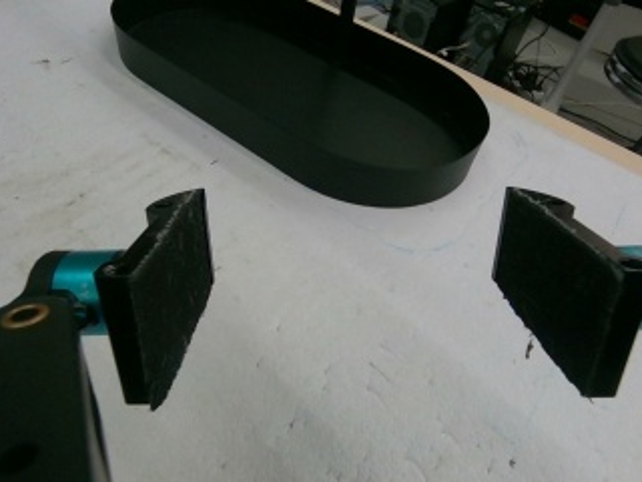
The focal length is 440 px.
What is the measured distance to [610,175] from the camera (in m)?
0.316

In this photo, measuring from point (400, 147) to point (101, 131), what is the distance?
19.1 centimetres

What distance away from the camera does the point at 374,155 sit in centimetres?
28.9

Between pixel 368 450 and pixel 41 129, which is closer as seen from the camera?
pixel 368 450

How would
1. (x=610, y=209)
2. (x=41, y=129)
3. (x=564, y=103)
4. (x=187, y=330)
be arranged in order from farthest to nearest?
(x=564, y=103) → (x=610, y=209) → (x=41, y=129) → (x=187, y=330)

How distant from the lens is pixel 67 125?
0.263 m

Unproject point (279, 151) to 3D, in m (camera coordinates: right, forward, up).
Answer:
(-0.024, 0.254, 0.052)

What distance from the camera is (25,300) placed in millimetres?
72

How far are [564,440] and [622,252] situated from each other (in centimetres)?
13.0

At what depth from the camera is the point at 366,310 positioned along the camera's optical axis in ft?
0.677

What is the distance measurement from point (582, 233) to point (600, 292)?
0.044 ft

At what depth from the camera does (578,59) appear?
1482mm

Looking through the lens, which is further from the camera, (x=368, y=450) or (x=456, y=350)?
(x=456, y=350)

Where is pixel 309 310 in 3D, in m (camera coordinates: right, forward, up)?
(-0.005, 0.202, -0.032)

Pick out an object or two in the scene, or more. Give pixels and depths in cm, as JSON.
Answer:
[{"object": "smooth black oval metal tray", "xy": [456, 167], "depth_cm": 25.2}]

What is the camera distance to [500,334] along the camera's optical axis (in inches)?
8.21

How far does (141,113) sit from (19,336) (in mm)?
250

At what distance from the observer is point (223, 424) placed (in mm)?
162
